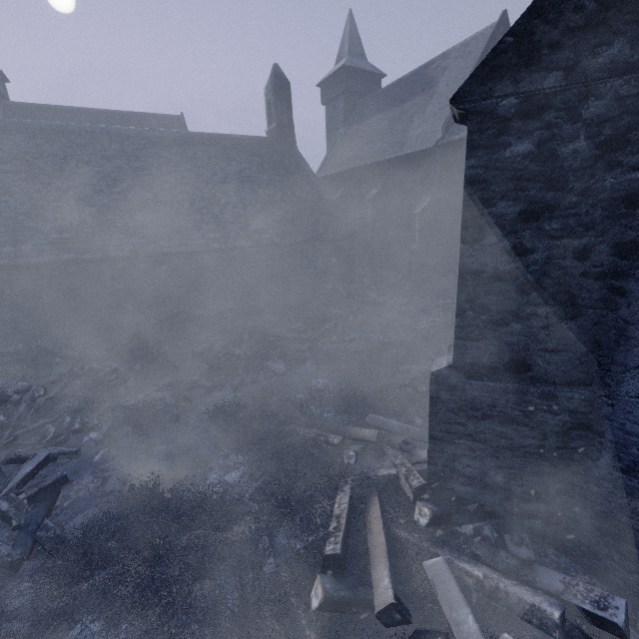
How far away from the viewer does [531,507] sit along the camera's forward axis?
11.2ft

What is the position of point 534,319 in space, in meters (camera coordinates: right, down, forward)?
(1.95, 0.00, 2.90)

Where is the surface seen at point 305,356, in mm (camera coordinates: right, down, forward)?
(-413, 1068, 9109)

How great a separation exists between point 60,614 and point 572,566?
207 inches

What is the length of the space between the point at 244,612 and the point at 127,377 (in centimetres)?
621

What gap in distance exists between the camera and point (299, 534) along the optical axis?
3777mm

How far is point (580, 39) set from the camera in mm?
2268

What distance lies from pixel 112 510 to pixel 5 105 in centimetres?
3305

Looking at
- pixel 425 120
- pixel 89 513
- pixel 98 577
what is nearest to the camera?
pixel 98 577

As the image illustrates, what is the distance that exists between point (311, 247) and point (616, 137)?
15.2 metres

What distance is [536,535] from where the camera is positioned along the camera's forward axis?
11.5ft

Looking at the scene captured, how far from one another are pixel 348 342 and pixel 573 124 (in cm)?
828

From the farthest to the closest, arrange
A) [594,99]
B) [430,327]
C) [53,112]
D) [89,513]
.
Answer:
[53,112]
[430,327]
[89,513]
[594,99]

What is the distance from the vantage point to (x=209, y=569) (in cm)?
352

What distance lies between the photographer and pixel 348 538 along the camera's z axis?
3645 mm

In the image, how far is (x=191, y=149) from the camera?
58.6 feet

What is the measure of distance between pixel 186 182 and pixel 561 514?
1831 cm

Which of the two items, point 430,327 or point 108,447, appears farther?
point 430,327

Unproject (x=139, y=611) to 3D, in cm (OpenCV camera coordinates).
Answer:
(-174, 282, 309)

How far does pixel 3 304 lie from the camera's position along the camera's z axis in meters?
11.7

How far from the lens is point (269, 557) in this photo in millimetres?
3807

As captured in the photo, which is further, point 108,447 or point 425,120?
point 425,120

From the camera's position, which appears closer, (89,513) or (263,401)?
(89,513)
